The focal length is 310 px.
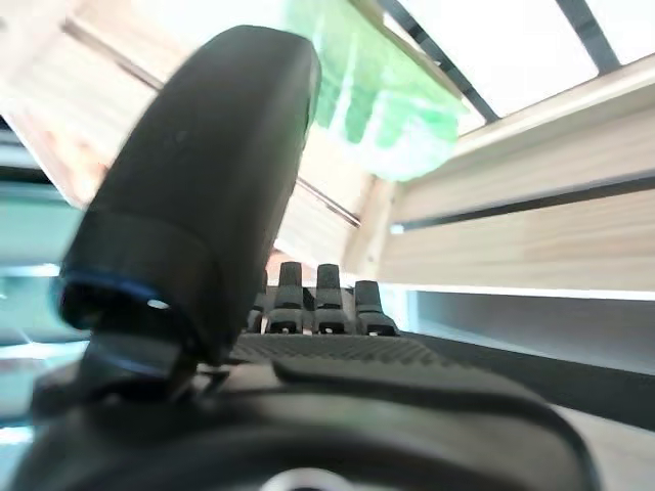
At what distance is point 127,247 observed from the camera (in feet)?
0.168

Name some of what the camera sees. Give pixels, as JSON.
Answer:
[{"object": "green leaves", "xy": [385, 93]}]
